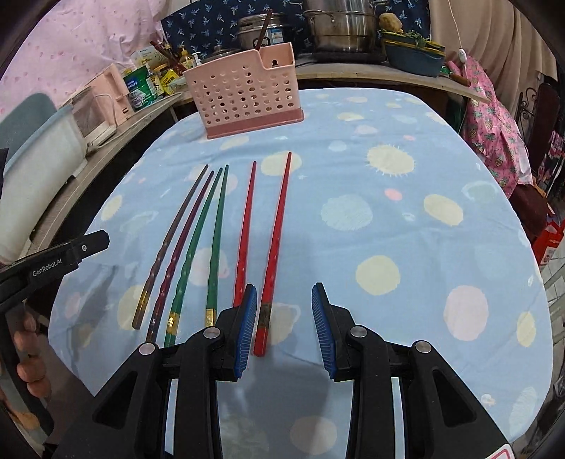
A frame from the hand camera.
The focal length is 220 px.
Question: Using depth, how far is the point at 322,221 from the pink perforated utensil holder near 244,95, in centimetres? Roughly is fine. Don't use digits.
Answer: Twenty-six centimetres.

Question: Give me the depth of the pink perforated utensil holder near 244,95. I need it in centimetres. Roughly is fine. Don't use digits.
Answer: Thirty centimetres.

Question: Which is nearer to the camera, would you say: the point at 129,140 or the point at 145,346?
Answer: The point at 145,346.

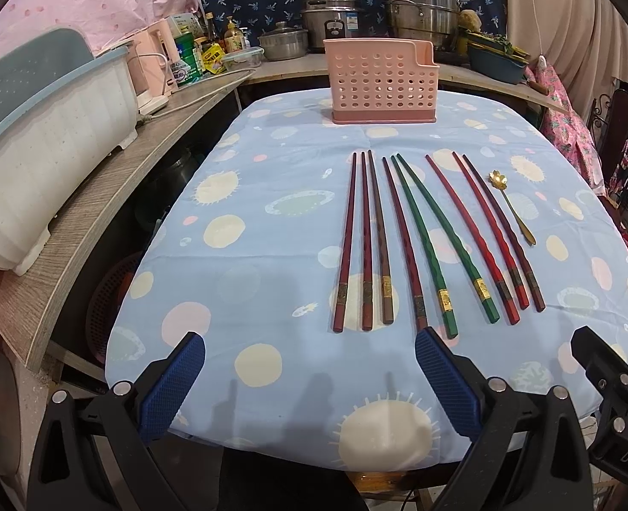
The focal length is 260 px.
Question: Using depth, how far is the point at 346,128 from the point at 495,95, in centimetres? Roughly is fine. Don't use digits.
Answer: Sixty-two centimetres.

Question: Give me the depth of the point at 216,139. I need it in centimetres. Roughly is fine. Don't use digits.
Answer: Sixty-eight centimetres.

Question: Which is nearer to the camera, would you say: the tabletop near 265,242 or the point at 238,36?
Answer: The tabletop near 265,242.

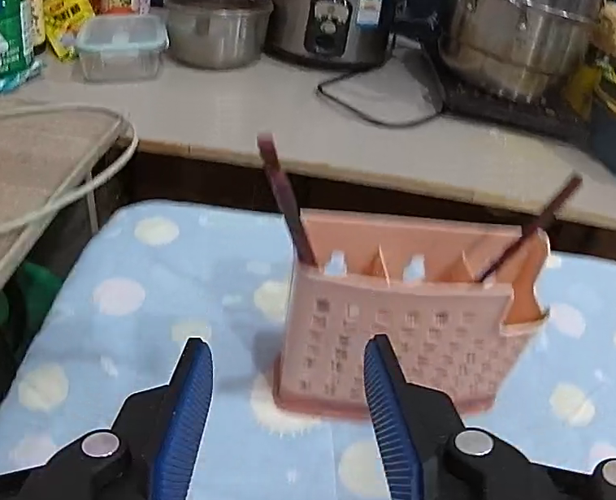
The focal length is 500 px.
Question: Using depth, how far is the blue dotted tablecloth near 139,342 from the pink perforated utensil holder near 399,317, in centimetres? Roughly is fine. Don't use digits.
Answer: Twenty-two centimetres.

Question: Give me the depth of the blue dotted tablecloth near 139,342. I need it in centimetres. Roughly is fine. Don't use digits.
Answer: Forty centimetres.

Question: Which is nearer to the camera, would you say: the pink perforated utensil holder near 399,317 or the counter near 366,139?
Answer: The pink perforated utensil holder.

